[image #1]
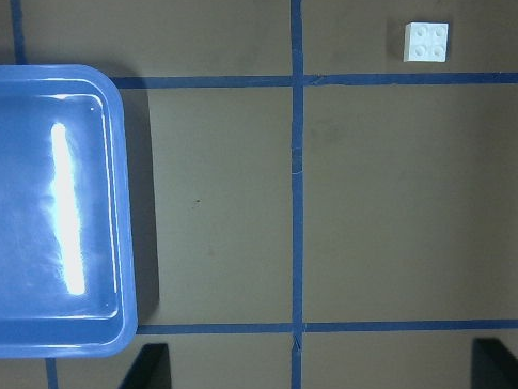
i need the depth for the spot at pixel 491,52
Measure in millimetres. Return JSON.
{"result_mm": 429}
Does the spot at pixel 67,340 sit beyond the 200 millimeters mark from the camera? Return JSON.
{"result": true}
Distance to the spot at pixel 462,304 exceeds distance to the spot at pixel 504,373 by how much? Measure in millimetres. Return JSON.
{"result_mm": 361}
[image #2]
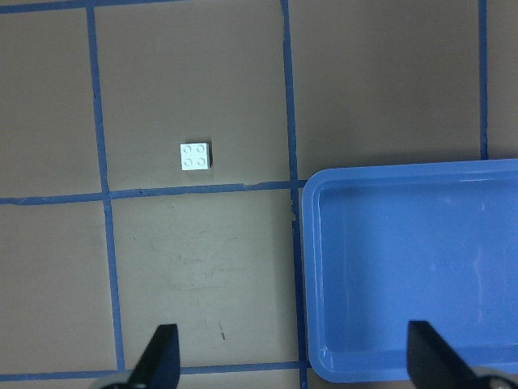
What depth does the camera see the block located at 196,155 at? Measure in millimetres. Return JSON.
{"result_mm": 475}
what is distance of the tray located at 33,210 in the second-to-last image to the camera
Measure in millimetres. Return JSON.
{"result_mm": 472}
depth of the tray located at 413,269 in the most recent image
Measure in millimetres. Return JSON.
{"result_mm": 482}
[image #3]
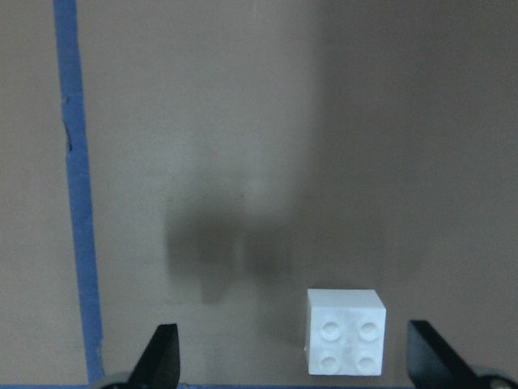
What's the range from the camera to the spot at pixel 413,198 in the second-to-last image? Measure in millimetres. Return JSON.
{"result_mm": 475}
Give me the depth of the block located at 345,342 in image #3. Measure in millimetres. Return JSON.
{"result_mm": 159}
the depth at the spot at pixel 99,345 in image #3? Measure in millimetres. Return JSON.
{"result_mm": 185}
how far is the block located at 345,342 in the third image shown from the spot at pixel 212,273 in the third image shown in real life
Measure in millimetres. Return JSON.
{"result_mm": 67}
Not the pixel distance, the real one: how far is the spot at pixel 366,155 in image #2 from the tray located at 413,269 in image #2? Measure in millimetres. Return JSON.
{"result_mm": 158}
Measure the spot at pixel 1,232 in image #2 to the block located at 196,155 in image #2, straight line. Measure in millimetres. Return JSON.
{"result_mm": 278}
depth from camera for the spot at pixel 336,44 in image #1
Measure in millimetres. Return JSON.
{"result_mm": 431}
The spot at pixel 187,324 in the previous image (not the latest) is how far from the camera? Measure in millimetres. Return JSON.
{"result_mm": 497}
